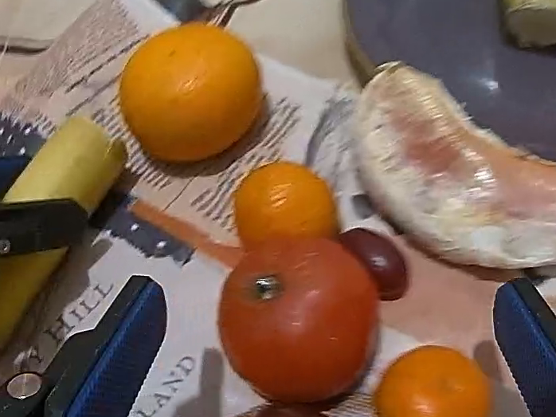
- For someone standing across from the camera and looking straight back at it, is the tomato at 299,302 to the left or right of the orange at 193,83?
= left
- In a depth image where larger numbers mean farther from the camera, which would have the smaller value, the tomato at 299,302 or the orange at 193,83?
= the tomato
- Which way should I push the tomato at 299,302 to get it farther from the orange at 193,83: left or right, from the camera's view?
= right
